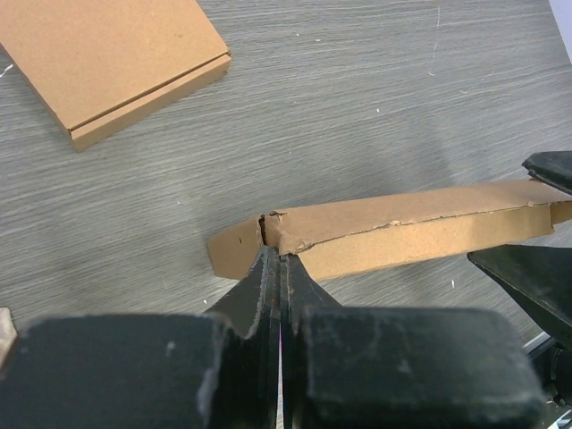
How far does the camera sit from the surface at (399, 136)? 362 mm
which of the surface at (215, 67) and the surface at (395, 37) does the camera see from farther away the surface at (395, 37)
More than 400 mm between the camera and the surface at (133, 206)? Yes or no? no
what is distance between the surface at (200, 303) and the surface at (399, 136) 254 mm
